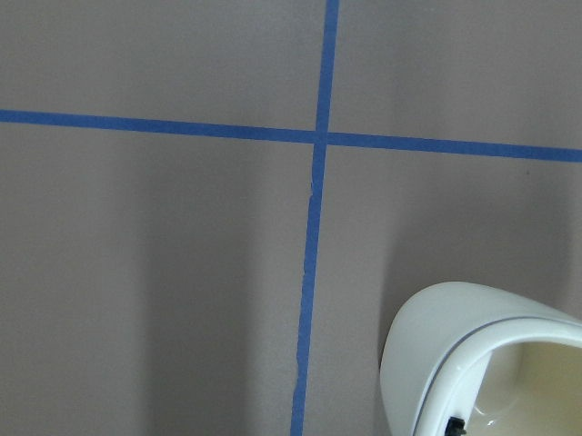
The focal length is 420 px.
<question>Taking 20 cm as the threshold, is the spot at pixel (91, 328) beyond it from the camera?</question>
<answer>Yes</answer>
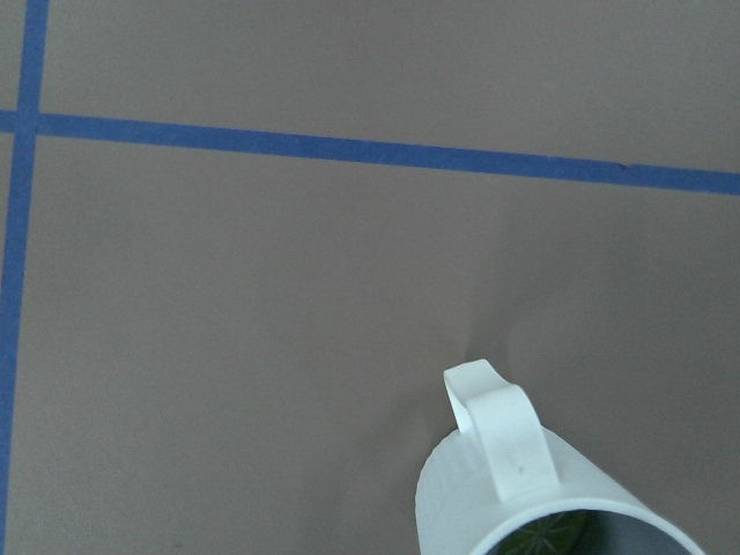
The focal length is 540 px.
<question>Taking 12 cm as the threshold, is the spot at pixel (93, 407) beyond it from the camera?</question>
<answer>Yes</answer>
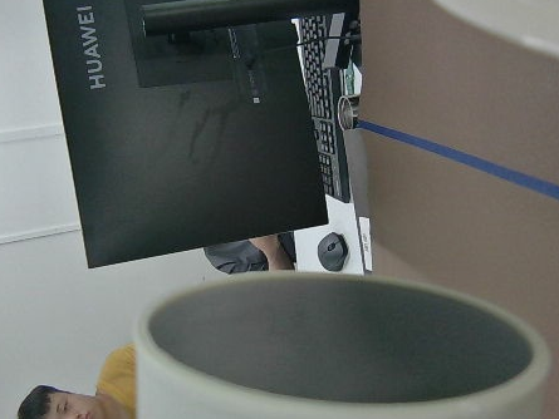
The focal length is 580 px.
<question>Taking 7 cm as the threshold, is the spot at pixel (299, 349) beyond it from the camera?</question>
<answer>Yes</answer>
